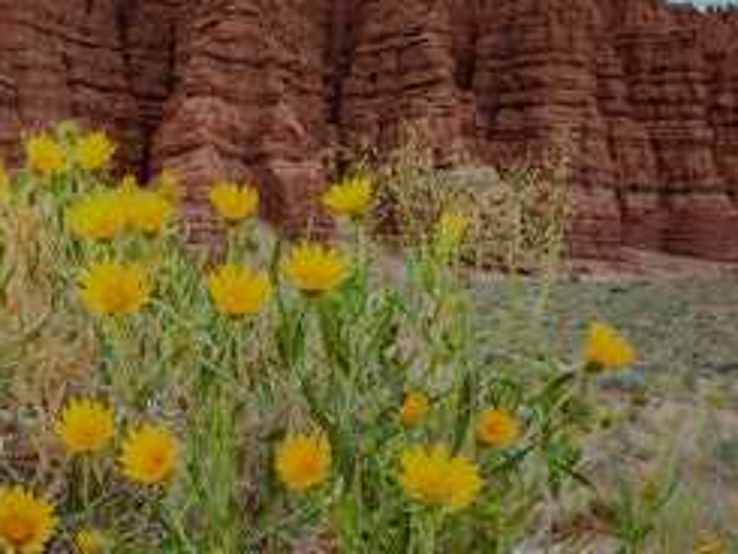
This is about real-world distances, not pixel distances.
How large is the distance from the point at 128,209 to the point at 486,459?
102 centimetres

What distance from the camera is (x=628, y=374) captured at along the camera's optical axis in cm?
1340

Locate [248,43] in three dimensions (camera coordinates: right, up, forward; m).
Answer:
(-5.90, 10.46, 39.03)

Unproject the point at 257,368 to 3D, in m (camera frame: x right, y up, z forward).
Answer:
(-0.30, -0.24, 2.14)

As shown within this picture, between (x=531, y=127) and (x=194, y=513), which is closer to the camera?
(x=194, y=513)

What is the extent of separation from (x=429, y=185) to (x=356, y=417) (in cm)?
78

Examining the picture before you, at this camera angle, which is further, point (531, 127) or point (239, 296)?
point (531, 127)

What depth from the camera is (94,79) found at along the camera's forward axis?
40.4 meters

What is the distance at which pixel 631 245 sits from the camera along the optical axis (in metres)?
47.7

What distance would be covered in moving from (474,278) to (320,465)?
2.16 feet

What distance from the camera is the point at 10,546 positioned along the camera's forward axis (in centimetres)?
143

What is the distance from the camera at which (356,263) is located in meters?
2.37

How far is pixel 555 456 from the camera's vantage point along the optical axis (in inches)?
75.7

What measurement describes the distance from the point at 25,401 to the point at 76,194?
775 mm

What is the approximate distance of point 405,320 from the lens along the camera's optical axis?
2.28 metres

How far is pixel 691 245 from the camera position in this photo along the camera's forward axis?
4869 cm

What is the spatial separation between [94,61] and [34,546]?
43025 mm

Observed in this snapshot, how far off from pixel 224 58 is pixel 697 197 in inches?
1031

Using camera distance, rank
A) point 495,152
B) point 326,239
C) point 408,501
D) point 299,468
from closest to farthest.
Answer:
point 299,468
point 408,501
point 326,239
point 495,152

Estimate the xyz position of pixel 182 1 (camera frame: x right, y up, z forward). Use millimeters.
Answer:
(-10249, 14356, 44652)

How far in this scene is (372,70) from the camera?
44.9 metres

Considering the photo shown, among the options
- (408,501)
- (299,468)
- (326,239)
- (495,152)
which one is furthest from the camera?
(495,152)

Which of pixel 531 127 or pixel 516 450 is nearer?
pixel 516 450
